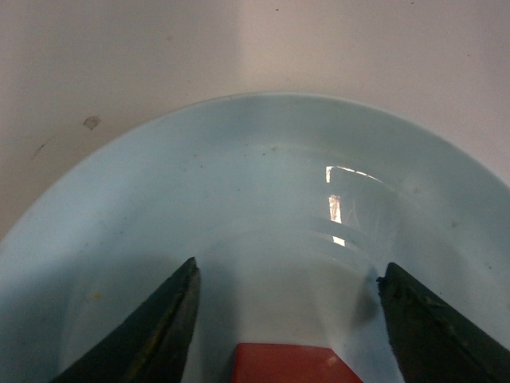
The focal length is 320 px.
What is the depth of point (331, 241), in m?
0.11
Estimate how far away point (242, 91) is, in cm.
12.0
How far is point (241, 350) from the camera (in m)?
0.10
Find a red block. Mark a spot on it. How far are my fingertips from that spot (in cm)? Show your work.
Where the fingertips would meet: at (287, 270), depth ~ 10.1 cm
Red block: at (291, 363), depth ~ 9.6 cm
Forward = object depth - fingertip depth = 9.6 - 10.1 = -0.5 cm
Right of the fingertips ~ 0.1 cm
Down from the fingertips ~ 2.7 cm
Straight-line distance = sqrt(forward**2 + right**2 + down**2) = sqrt((-0.5)**2 + 0.1**2 + 2.7**2) = 2.7 cm
